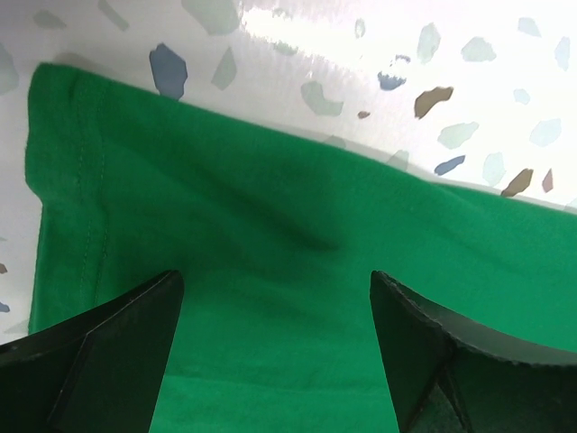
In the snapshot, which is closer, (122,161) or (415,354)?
(415,354)

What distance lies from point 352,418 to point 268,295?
0.115 meters

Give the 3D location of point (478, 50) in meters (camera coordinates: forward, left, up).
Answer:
(0.147, -0.078, 0.071)

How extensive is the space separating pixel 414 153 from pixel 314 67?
2.41 inches

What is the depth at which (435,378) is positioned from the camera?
0.083 m

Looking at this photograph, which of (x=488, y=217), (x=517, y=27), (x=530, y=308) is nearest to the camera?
(x=517, y=27)

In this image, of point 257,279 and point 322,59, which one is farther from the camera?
point 257,279

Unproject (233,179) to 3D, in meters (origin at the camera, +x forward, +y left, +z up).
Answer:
(0.141, 0.024, 0.016)

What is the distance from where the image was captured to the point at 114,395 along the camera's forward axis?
90 millimetres

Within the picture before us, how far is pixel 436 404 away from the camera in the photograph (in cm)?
8.2

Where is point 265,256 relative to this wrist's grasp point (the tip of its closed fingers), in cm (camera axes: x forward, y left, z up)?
(1.2, 0.5, 0.7)

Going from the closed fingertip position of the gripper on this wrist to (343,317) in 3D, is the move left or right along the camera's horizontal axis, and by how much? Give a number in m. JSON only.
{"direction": "right", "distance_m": 0.033}

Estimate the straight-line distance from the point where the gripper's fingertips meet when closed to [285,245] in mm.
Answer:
18

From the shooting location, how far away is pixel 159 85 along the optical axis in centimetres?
12.5

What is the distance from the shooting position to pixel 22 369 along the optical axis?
0.194 ft

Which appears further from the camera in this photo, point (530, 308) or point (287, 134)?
point (530, 308)

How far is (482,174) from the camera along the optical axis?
0.175 meters

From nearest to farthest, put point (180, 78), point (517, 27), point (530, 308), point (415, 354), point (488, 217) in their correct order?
point (415, 354)
point (180, 78)
point (517, 27)
point (488, 217)
point (530, 308)

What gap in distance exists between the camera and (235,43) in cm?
12.6

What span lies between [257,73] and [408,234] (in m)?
0.104

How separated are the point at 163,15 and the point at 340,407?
0.219 meters

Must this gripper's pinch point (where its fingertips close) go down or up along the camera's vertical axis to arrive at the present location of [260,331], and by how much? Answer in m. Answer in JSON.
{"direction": "down", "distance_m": 0.031}

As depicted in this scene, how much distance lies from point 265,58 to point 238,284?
9.7cm

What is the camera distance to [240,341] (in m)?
0.172

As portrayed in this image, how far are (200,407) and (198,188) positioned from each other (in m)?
0.119

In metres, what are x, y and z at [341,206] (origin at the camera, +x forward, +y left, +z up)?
(0.158, -0.021, 0.006)

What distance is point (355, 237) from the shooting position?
0.547ft
